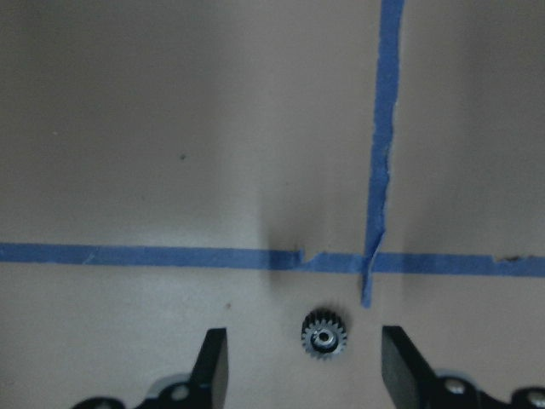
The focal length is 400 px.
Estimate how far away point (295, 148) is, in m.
0.184
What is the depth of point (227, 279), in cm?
19.6
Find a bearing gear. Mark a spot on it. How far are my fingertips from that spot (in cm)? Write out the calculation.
Where the fingertips would meet: pixel (303, 347), depth ≈ 16.0 cm
Bearing gear: pixel (324, 330), depth ≈ 19.1 cm
Forward = object depth − fingertip depth = 19.1 − 16.0 = 3.1 cm
Right of the fingertips ≈ 1.3 cm
Down from the fingertips ≈ 0.3 cm
Straight-line distance = √(forward² + right² + down²) = √(3.1² + 1.3² + 0.3²) = 3.4 cm
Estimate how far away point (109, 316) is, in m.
0.204
